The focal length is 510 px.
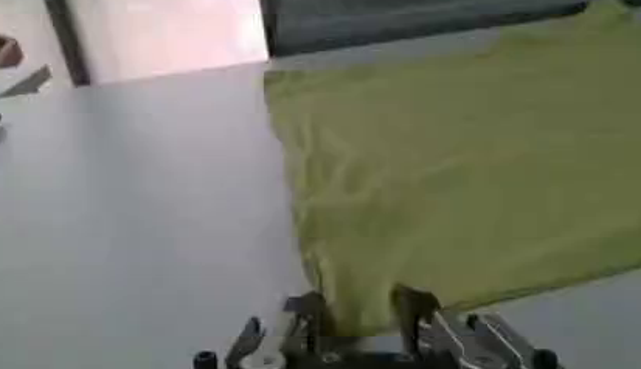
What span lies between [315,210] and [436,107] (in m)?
0.19

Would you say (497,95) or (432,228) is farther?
(497,95)

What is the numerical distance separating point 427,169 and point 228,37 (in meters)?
1.55

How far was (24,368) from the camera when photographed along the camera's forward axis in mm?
223

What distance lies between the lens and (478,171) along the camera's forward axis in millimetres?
324

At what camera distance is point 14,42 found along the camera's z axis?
146.7cm

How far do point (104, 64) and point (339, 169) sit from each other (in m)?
1.68

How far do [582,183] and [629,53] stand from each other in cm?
28.9

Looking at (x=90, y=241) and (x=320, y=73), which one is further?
(x=320, y=73)

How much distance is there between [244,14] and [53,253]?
1539mm

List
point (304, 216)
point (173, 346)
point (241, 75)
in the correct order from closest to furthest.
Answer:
point (173, 346)
point (304, 216)
point (241, 75)

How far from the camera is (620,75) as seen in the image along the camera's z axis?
1.484ft

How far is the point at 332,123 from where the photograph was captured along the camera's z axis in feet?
1.42

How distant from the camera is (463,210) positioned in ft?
0.95

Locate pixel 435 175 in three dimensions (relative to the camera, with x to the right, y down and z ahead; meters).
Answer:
(0.073, -0.005, 0.324)

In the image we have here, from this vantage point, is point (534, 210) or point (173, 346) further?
point (534, 210)

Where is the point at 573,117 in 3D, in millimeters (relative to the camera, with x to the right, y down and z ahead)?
(191, -51, 382)

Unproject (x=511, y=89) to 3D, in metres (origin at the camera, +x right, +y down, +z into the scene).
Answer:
(0.170, -0.085, 0.452)

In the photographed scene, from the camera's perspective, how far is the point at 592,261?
0.24 meters

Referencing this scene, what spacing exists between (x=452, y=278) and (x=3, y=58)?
1463mm

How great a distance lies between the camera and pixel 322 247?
10.70 inches

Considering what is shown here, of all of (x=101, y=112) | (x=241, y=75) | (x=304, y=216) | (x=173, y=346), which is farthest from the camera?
(x=241, y=75)

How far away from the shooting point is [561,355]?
19.4cm
